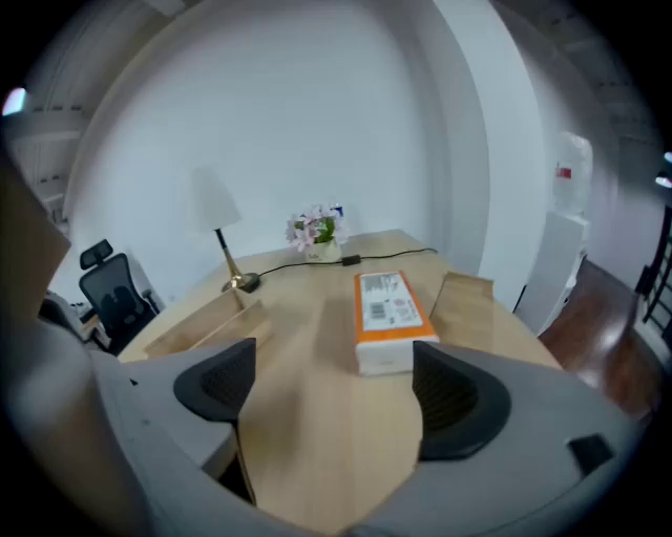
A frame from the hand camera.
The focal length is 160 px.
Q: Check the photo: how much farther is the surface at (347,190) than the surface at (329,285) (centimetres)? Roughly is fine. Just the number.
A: 26
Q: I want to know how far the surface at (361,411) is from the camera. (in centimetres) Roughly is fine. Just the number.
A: 14
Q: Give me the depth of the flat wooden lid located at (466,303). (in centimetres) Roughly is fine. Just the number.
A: 24
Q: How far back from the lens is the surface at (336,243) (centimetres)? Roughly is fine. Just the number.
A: 50
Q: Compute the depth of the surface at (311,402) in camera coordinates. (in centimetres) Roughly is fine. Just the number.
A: 16
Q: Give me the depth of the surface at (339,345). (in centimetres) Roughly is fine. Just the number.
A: 23
